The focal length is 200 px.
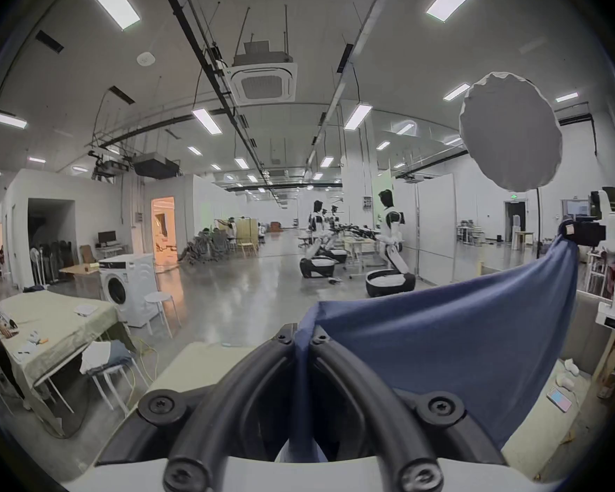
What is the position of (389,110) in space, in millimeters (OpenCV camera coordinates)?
(3194, -5157, 6042)

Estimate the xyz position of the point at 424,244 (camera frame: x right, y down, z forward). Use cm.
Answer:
(211.0, -1.9, 317.9)

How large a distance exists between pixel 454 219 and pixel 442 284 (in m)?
1.062

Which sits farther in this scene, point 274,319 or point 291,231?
point 291,231

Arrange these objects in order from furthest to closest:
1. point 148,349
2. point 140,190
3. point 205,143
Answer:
point 205,143, point 140,190, point 148,349

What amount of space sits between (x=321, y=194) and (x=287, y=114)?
12.010 ft

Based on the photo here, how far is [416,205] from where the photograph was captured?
3312 millimetres

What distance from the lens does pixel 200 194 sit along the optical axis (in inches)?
267.69

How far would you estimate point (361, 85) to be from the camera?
4600 millimetres

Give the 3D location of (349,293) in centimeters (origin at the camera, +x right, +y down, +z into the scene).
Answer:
(67.9, 77.2, 314.4)

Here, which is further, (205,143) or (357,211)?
(205,143)

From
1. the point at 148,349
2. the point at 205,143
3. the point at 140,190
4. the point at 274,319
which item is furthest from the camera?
the point at 205,143

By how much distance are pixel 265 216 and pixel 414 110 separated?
25.157ft

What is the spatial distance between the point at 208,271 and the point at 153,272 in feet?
9.310

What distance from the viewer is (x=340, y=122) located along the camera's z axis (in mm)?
6044

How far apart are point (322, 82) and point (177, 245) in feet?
24.254

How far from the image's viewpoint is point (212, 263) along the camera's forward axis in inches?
227.44

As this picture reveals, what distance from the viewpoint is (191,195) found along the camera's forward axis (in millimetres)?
6211

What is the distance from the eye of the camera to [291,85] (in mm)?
2407

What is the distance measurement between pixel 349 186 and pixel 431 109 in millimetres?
4697

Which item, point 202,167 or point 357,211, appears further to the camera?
point 202,167

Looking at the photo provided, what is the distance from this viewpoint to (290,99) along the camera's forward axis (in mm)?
2818

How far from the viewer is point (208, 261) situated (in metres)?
6.122
